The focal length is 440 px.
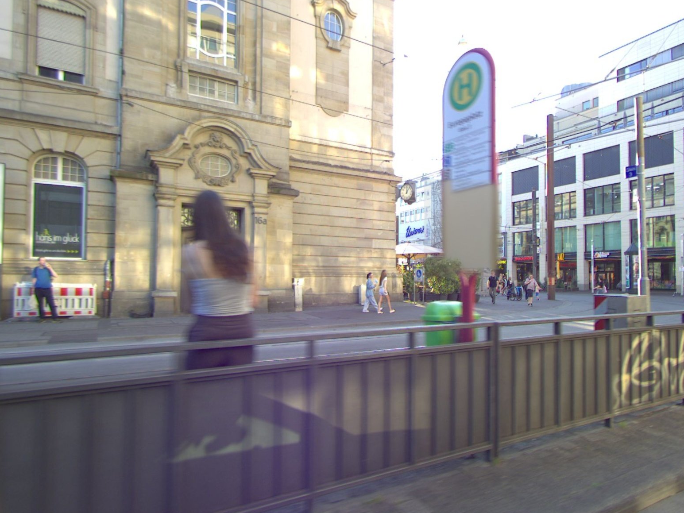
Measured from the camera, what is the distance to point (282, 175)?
18.2m

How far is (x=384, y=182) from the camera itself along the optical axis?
22.4 meters

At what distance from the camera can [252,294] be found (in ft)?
7.83

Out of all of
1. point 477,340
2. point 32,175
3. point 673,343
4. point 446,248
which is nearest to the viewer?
point 446,248

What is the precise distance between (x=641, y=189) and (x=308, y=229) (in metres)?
14.5

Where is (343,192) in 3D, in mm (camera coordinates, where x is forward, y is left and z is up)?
(21268, -90, 2973)

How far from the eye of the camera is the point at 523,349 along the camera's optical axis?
8644mm

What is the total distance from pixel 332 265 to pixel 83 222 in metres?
10.2

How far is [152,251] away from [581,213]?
177 ft

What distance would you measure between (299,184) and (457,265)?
17556 millimetres

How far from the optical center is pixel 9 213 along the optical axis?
14.4 meters

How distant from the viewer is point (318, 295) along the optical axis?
65.9ft

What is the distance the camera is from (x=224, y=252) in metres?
2.18

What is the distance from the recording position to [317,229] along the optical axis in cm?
2053

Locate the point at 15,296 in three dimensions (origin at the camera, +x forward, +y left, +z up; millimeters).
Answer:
(13892, 10132, -1205)

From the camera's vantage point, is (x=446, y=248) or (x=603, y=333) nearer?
(x=446, y=248)

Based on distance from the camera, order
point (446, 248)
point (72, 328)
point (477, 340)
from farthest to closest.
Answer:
1. point (72, 328)
2. point (477, 340)
3. point (446, 248)

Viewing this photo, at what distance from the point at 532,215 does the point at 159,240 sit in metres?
50.6

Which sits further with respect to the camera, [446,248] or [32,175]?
[32,175]

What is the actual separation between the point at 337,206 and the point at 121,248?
31.5 feet

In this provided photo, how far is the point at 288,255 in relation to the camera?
1814 centimetres

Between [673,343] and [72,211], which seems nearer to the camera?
[673,343]

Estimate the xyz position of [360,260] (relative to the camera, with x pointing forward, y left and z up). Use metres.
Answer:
(21.57, -0.93, -0.20)
